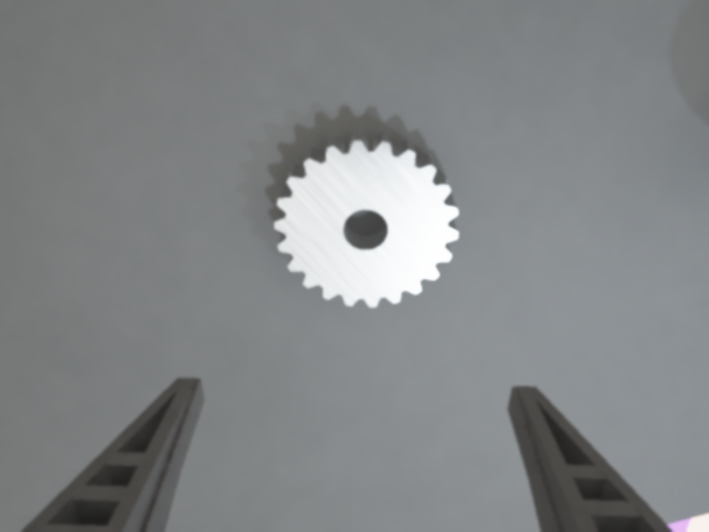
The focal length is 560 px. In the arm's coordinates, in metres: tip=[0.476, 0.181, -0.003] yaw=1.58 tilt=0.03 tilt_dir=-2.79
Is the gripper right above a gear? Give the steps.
Gear: pixel (367, 188)
Going straight down, the gripper lands at: (362, 204)
Offset right in the picture ≈ 0.002 m
Offset up in the picture ≈ 0.005 m
Picture right, in the arm's axes = (cos(yaw), sin(yaw)) = (cos(1.58), sin(1.58)) = (-0.009, 1.000)
Picture up, in the arm's axes = (-sin(yaw), cos(yaw)) = (-1.000, -0.009)
Move = offset right · picture right + offset up · picture up = 0.002 · (-0.009, 1.000) + 0.005 · (-1.000, -0.009) = (-0.005, 0.002) m
Goal = tip + move = (0.476, 0.181) + (-0.005, 0.002) = (0.471, 0.183) m
Length of the move = √((-0.005)² + 0.002²) = 0.005 m
Lined up (within 0.02 m)? 0.005 < 0.02, so yes
